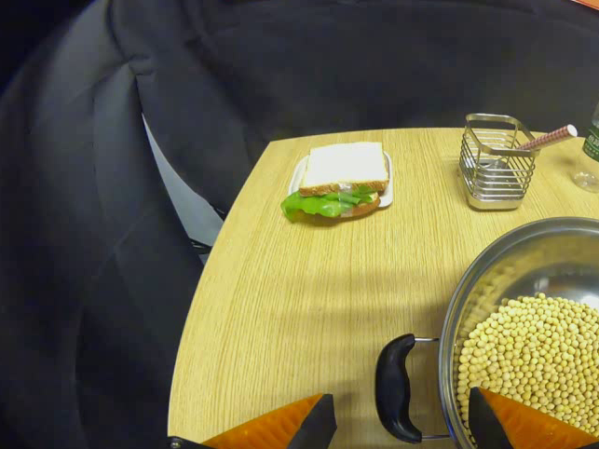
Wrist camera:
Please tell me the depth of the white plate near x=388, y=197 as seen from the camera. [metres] Maybe 0.370 metres.
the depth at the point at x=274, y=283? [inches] The camera is 12.8 inches from the point at x=274, y=283.
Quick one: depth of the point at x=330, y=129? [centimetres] I'd say 63.3 centimetres.
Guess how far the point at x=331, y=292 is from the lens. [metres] It's about 0.295 metres away.
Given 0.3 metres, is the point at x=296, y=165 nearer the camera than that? no
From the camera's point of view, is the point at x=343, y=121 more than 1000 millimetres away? no
